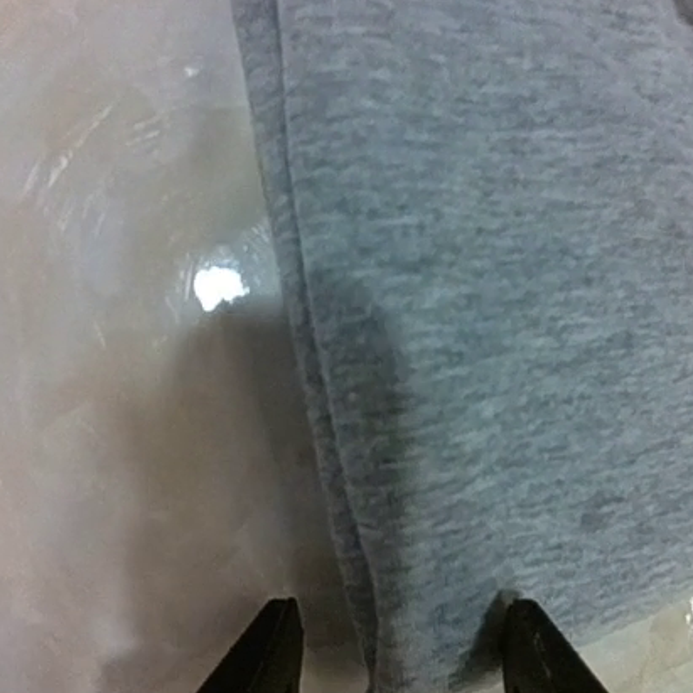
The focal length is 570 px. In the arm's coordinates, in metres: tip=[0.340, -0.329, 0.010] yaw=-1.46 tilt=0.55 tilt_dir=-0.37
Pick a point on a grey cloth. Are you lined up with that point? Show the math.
Grey cloth: at (601, 188)
Going straight down, the gripper lands at: (397, 620)
Gap right in the picture ≈ 0.043 m
Gap up in the picture ≈ 0.083 m
Picture right, in the arm's axes = (cos(yaw), sin(yaw)) = (cos(-1.46), sin(-1.46)) = (0.111, -0.994)
Picture up, in the arm's axes = (-sin(yaw), cos(yaw)) = (0.994, 0.111)
Move = gap right · picture right + gap up · picture up = 0.043 · (0.111, -0.994) + 0.083 · (0.994, 0.111) = (0.087, -0.034) m
New position = tip + move = (0.340, -0.329) + (0.087, -0.034) = (0.427, -0.363) m
Length of the move = √(0.087² + (-0.034)²) = 0.093 m
Lined up (within 0.02 m)? 0.093 ≥ 0.02, so no
